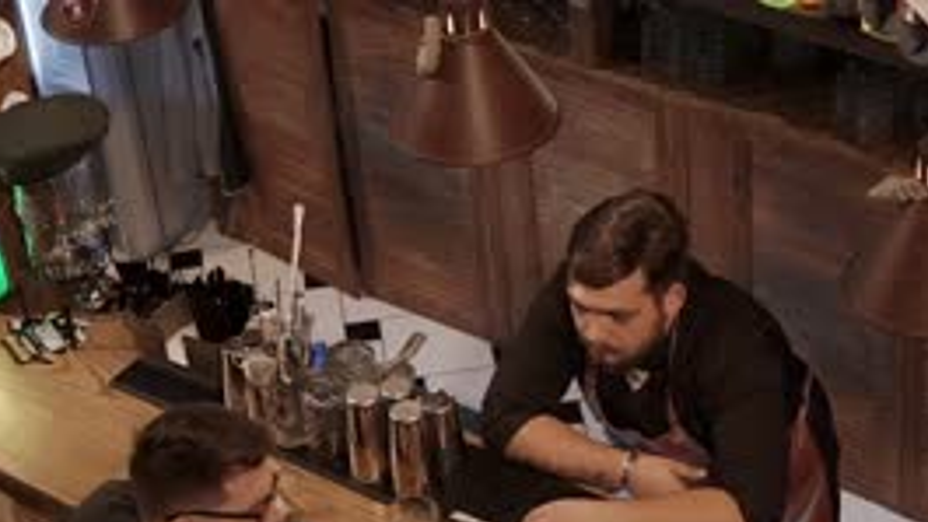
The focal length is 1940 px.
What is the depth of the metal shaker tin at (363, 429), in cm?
367.2
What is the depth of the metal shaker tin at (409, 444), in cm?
362.3
